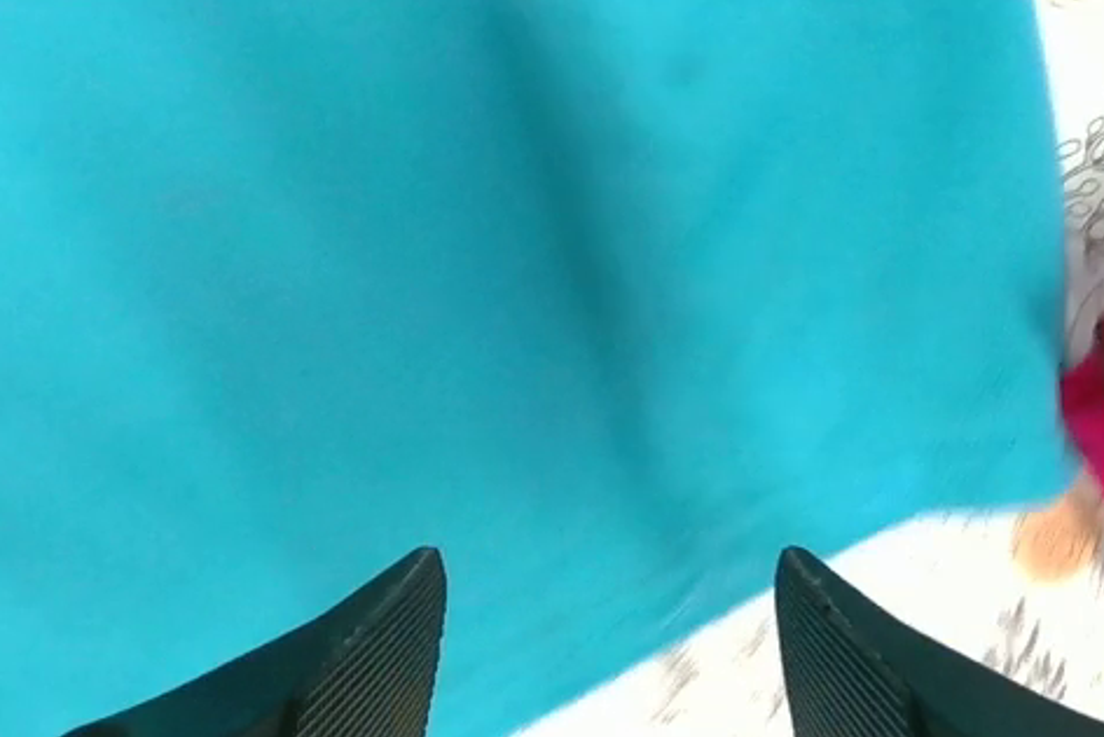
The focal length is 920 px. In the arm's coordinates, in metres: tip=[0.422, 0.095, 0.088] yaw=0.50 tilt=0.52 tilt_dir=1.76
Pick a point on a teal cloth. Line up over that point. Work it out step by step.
Teal cloth: at (581, 232)
Where the gripper would land: (558, 420)
Gap right in the image ≈ 0.005 m
Gap up in the image ≈ 0.043 m
Image right, in the arm's axes = (cos(yaw), sin(yaw)) = (cos(0.50), sin(0.50)) = (0.878, 0.479)
Image up, in the arm's axes = (-sin(yaw), cos(yaw)) = (-0.479, 0.878)
Move = gap right × image right + gap up × image up = 0.005 × (0.878, 0.479) + 0.043 × (-0.479, 0.878) = (-0.016, 0.040) m
New position = tip + move = (0.422, 0.095) + (-0.016, 0.040) = (0.406, 0.135) m
Length of the move = √((-0.016)² + 0.040²) = 0.043 m
Lined up before moving (within 0.02 m)? 0.043 ≥ 0.02, so no
